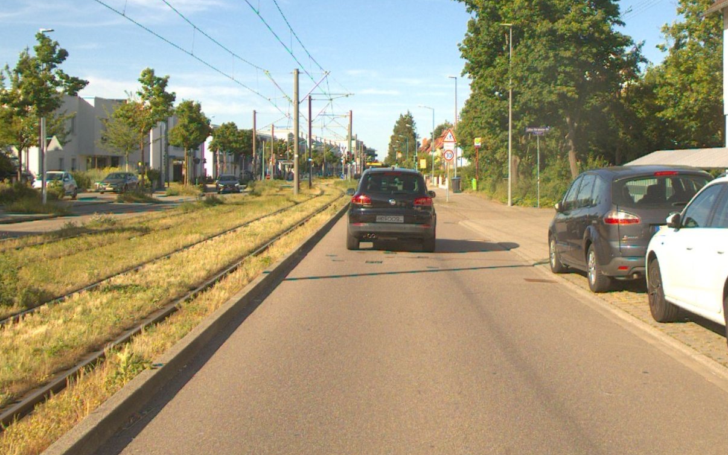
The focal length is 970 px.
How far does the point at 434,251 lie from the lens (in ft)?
64.8

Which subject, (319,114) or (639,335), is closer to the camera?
(639,335)

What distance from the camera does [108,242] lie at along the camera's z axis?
72.5 feet

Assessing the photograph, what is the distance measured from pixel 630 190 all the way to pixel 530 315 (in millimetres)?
3088

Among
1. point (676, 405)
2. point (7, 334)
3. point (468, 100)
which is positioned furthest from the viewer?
point (468, 100)

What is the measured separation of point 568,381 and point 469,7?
151 ft

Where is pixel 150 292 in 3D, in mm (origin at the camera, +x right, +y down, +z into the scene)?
(-2703, 789, 12551)

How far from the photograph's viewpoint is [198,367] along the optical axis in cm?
792

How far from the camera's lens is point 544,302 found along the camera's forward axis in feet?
39.9

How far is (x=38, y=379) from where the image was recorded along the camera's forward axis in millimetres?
7693

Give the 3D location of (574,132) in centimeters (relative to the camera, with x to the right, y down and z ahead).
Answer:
(1159, -496, 5291)

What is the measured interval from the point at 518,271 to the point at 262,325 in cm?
712

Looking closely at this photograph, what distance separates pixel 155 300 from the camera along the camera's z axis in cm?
1202

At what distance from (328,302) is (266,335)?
266 cm

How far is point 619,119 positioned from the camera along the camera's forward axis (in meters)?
50.8

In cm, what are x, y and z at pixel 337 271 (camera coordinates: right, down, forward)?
(-42, 67, 1563)

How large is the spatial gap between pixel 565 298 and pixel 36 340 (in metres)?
6.62

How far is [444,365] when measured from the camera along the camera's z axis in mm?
8023

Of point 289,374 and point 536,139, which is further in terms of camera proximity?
point 536,139

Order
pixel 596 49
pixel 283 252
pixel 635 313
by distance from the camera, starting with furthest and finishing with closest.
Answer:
pixel 596 49 → pixel 283 252 → pixel 635 313

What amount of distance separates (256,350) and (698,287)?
413 centimetres

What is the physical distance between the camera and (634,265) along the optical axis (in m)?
12.2

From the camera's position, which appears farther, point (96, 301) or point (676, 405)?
point (96, 301)
